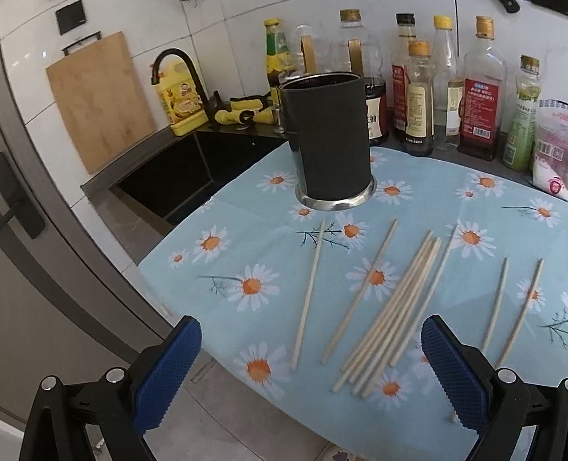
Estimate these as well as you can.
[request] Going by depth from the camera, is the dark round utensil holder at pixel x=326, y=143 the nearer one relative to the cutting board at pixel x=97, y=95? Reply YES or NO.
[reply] YES
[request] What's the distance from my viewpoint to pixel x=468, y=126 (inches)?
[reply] 14.3 inches
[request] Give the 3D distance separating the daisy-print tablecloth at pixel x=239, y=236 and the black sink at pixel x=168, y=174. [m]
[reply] 0.540 meters
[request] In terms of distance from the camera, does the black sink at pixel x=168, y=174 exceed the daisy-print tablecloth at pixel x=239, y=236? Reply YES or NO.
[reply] YES
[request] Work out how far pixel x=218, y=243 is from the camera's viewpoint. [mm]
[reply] 363 millimeters
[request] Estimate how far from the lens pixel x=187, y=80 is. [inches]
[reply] 28.3 inches
